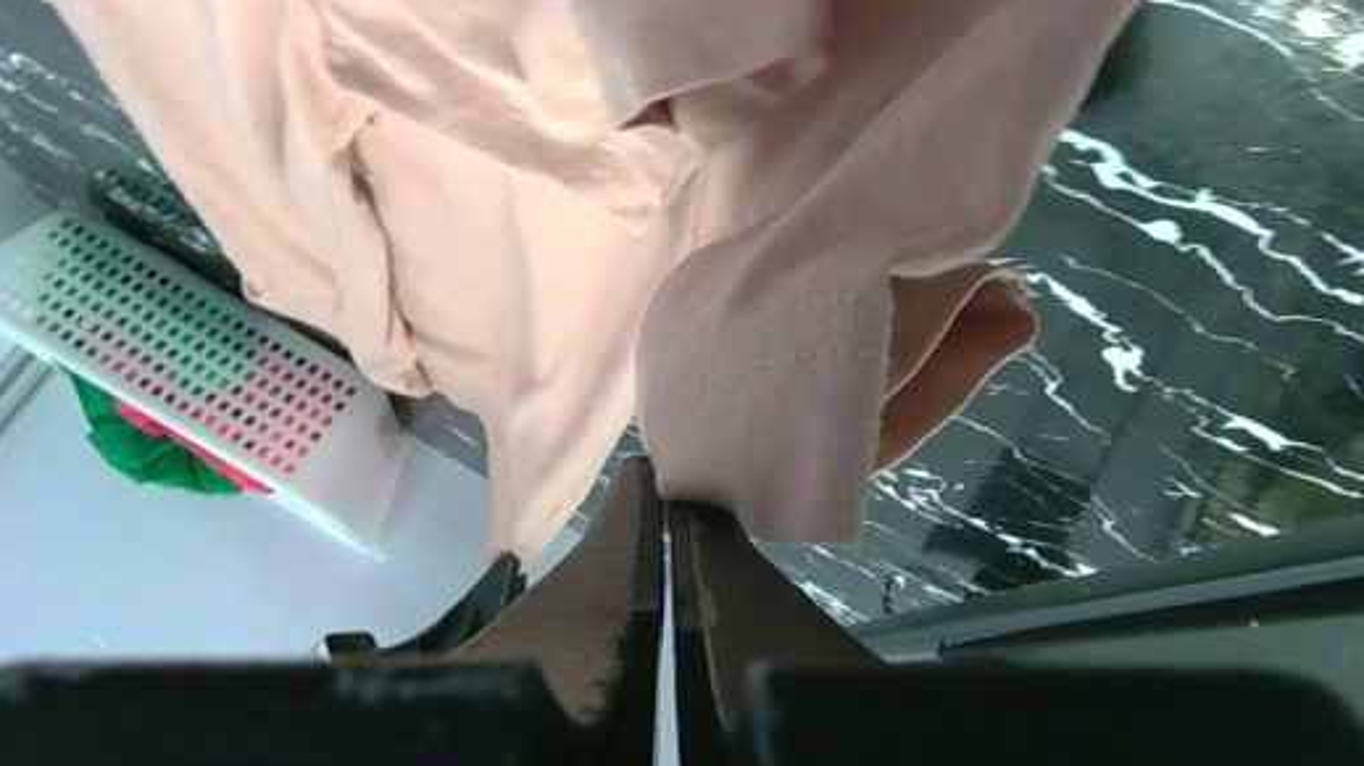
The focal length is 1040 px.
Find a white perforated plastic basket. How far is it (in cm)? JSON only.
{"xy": [109, 311], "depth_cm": 70.7}
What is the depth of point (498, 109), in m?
0.299
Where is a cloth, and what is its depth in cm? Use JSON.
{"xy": [520, 22], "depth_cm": 25.3}
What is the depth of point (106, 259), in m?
0.723
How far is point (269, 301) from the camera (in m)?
0.656
